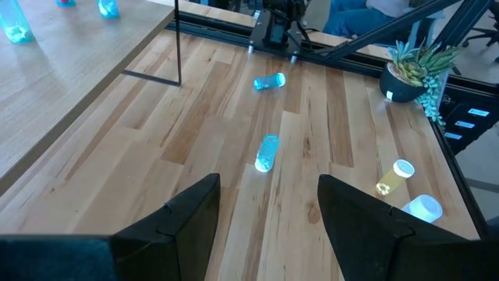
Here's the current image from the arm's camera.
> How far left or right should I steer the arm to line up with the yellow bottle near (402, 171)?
right: 200 millimetres
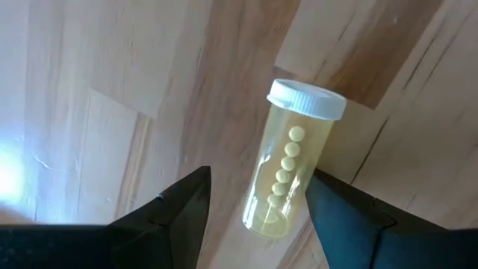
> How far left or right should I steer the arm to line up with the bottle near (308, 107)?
right: 13 millimetres
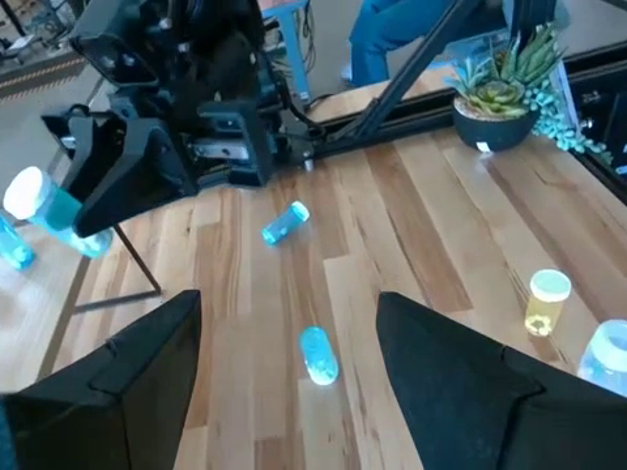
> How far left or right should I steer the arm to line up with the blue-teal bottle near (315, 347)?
right: 36 millimetres
